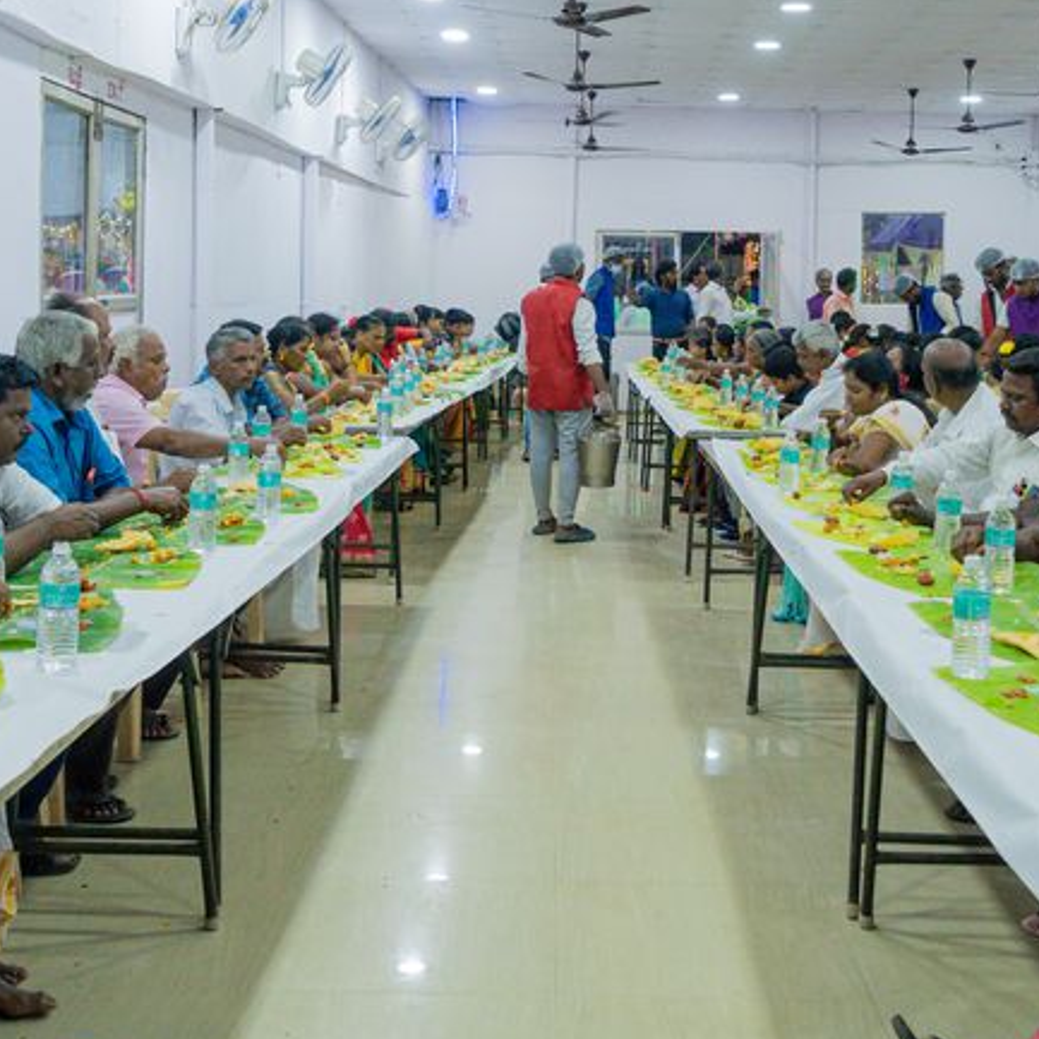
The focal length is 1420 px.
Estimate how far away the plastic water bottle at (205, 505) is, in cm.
366.6
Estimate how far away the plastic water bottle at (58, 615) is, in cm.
252.1
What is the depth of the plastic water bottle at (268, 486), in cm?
421.7
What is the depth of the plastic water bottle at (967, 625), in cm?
272.1
